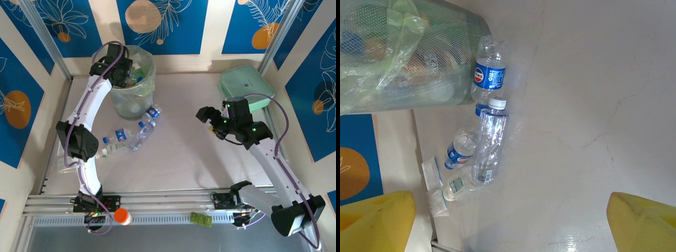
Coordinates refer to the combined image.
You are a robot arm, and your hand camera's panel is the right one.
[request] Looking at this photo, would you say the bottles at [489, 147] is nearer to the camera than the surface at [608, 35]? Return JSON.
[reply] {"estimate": false}
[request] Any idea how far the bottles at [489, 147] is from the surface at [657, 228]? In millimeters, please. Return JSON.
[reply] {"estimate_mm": 358}
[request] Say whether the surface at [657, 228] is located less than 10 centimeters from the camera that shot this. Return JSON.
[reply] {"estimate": true}
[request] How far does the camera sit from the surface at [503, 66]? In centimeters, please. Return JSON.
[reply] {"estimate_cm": 39.0}
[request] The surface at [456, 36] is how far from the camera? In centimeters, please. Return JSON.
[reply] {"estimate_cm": 37.3}
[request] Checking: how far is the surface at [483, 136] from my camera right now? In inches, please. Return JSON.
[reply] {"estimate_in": 16.2}
